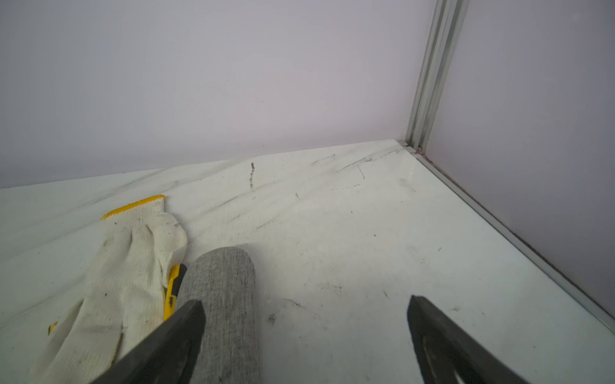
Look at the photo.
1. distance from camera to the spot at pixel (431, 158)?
Looks like 409 millimeters.
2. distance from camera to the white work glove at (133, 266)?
Looks like 210 millimeters.
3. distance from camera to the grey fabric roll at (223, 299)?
Looks like 157 millimeters.
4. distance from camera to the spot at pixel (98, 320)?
Looks like 170 millimeters.
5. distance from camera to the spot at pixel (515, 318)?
Looks like 175 millimeters.
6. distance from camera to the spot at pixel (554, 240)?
Looks like 248 millimeters.
